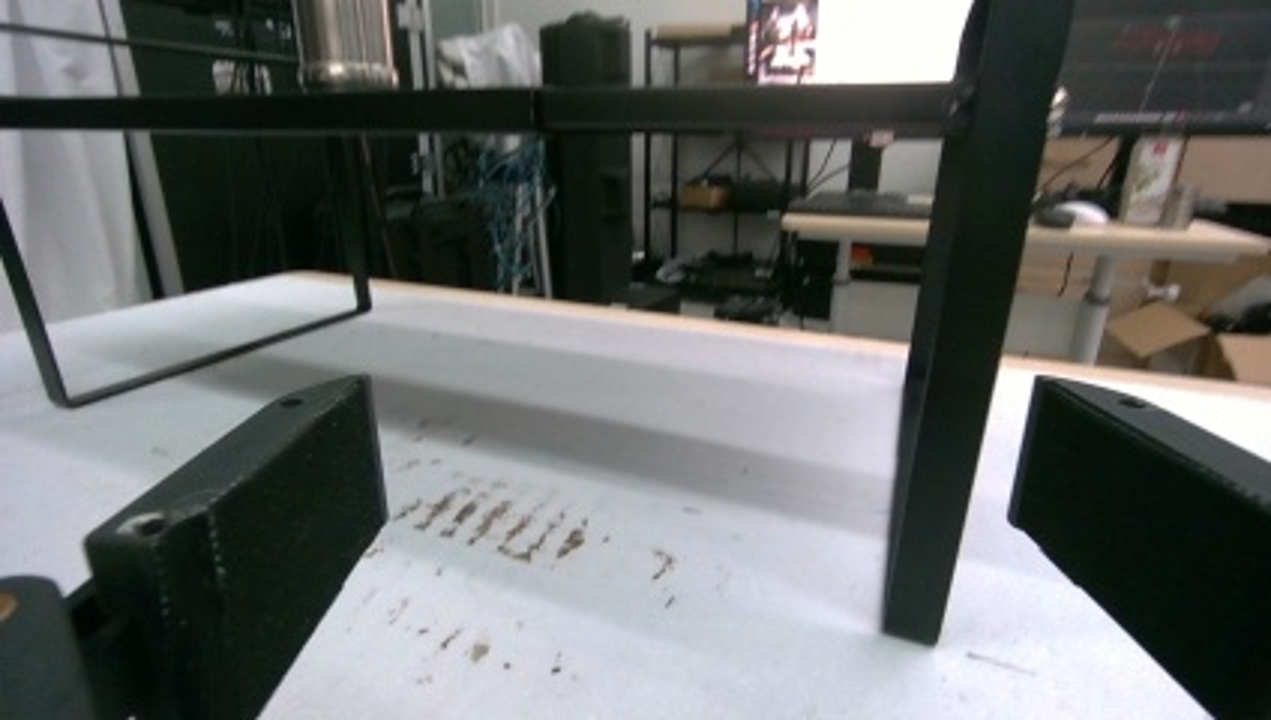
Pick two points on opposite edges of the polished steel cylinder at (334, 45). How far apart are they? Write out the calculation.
Physical size ≈ 3.7 cm
Endpoints: (301, 45), (391, 45)
Size in pixels = 391 - 301 = 90 px
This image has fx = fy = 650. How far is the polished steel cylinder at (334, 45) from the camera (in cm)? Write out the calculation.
Distance from the camera = focal length × physical size / size in pixels = 650 × 3.7 / 90 = 26.7 cm
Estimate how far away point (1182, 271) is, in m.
1.905
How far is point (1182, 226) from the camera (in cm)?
116.5
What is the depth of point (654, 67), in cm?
326.3
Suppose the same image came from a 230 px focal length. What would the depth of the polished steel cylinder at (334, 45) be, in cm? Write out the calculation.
Distance from the camera = focal length × physical size / size in pixels = 230 × 3.7 / 90 = 9.5 cm
